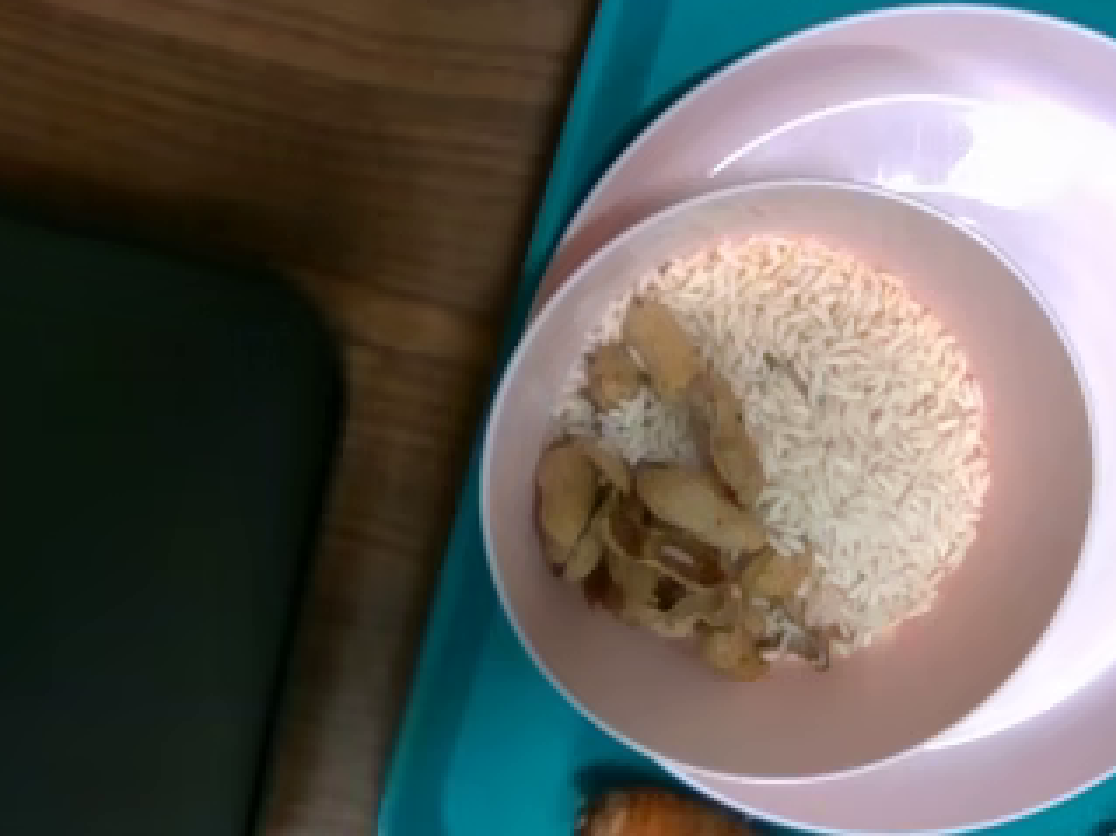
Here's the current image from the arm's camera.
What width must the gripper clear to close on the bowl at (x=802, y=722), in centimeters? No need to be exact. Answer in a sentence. For the bowl at (x=802, y=722), the width is 12 centimeters.
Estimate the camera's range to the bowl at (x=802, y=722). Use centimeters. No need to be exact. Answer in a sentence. The bowl at (x=802, y=722) sits 25 centimeters from the camera.
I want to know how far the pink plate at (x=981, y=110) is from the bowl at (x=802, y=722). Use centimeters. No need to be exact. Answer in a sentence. The vector from the pink plate at (x=981, y=110) to the bowl at (x=802, y=722) has a length of 14 centimeters.
